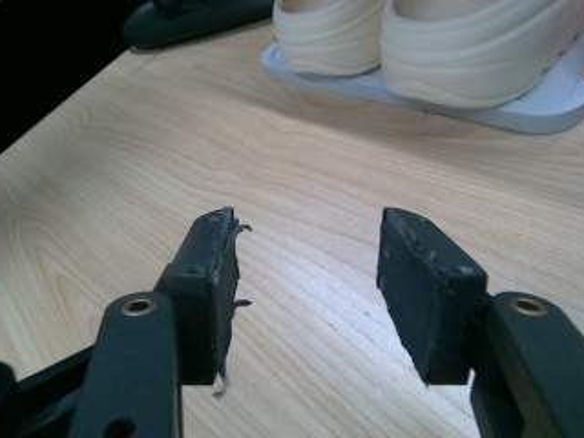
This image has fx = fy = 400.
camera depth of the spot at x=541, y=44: 20 centimetres
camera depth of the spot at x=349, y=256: 21 centimetres
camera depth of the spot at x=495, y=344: 7 centimetres
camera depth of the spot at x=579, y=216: 18 centimetres
